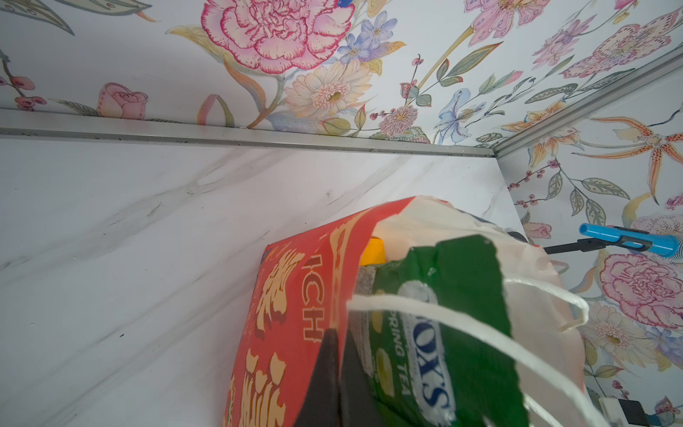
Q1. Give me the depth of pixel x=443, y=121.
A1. 56.6 centimeters

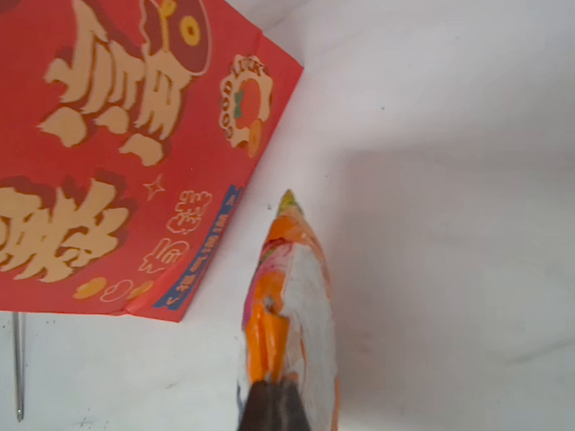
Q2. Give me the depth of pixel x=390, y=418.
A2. 23.4 centimeters

